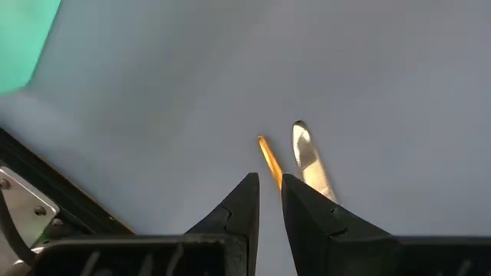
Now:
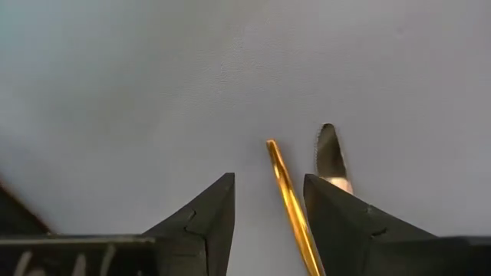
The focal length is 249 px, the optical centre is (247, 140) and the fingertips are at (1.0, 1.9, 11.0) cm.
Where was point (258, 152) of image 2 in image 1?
[252, 147]
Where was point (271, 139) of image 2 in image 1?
[260, 135]
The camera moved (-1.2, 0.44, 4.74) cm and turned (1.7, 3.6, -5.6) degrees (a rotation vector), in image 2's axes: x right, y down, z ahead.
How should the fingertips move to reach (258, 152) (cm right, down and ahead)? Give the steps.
Same point in image 1: (252, 147)
Lens distortion: small
With the camera's turn undone = (252, 147) rotated by (-1.7, -3.6, 5.6) degrees = (235, 154)
Disparity in x = 235 - 258 = -23 px
Pixels from centre = 235 - 247 = -12 px
Depth = (focal length * move right - pixels from centre * move ahead) / disparity = (249 * (-1.2) - (-12) * 4.74) / (-23) = (-298.8 - (-56.88)) / (-23) = -241.92 / (-23) = 10.5 cm
Right of the camera = (x - centre x) * depth / focal length = (258 - 247) * 10.5 / 249 = 0.5 cm
Down from the camera = (y - centre y) * depth / focal length = (152 - 140) * 10.5 / 249 = 0.5 cm
Offset = (right, down, depth) - fingertips = (0.5, 0.5, 10.5) - (1.0, 1.9, 11.0) = (-0.5, -1.4, -0.5) cm
Would closing now pinch that exact spot? maybe
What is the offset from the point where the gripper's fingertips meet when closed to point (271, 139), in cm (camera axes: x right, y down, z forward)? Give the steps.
Same point in image 1: (260, 135)
Lens distortion: small
With the camera's turn undone = (260, 135) rotated by (-1.7, -3.6, 5.6) degrees = (244, 143)
Disparity in x = 244 - 271 = -27 px
Pixels from centre = 244 - 247 = -3 px
Depth = (focal length * move right - pixels from centre * move ahead) / disparity = (249 * (-1.2) - (-3) * 4.74) / (-27) = (-298.8 - (-14.22)) / (-27) = -284.58 / (-27) = 10.5 cm
Right of the camera = (x - centre x) * depth / focal length = (271 - 247) * 10.5 / 249 = 1.0 cm
Down from the camera = (y - centre y) * depth / focal length = (139 - 140) * 10.5 / 249 = 0.0 cm
Offset = (right, down, depth) - fingertips = (1.0, 0.0, 10.5) - (1.0, 1.9, 11.0) = (0.0, -1.9, -0.5) cm
Would closing now pinch that exact spot? no
